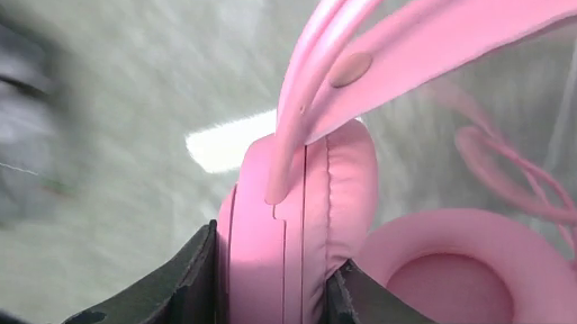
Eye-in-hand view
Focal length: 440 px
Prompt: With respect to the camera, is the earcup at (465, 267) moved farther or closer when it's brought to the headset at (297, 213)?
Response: closer

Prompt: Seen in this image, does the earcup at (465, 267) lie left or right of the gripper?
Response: right

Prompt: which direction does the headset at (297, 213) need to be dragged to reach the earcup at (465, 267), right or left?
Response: right

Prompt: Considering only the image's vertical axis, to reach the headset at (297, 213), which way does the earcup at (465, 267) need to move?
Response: up

